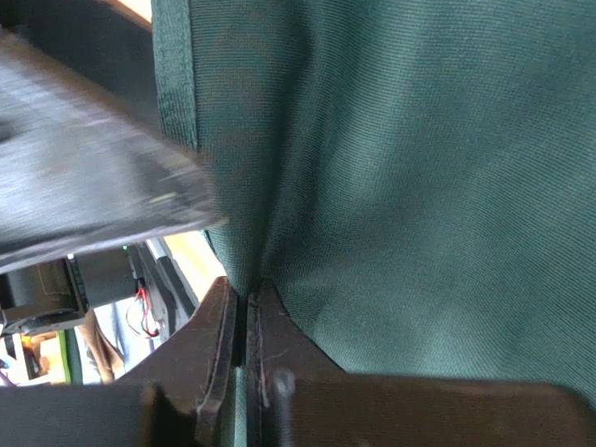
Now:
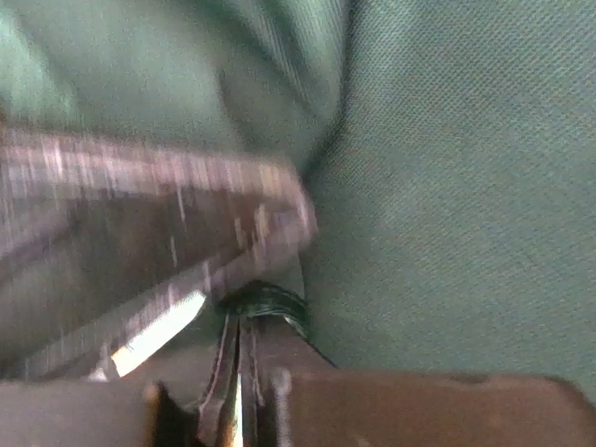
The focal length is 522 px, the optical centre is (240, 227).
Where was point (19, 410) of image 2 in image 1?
on the gripper
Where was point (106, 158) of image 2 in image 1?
moved
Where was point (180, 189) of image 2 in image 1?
moved
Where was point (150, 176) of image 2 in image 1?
moved
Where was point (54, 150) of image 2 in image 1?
moved
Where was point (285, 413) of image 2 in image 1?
on the gripper
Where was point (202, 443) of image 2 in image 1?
on the gripper
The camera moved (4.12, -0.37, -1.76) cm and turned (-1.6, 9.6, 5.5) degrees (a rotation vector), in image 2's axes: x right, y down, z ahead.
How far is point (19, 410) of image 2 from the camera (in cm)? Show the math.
In image 1: it moves with the camera, so can't triangulate
Estimated depth ≈ 3.3 cm
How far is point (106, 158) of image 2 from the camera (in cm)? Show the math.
In image 1: it moved, so can't triangulate
Estimated depth ≈ 7.4 cm
